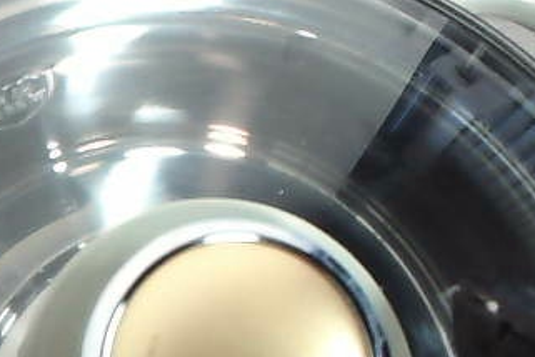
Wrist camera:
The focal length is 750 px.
If the goal is to get the lid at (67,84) nearer the photo's vertical midline, should I tap its right or left side? Format: JSON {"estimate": "left"}
If the pot handle and the lid traded places, would the pot handle then be on the right or left of the lid in the photo? Format: JSON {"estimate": "left"}
Counting everything to the gripper's right as seen by the camera, is the pot handle one of the things counted? Format: JSON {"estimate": "yes"}
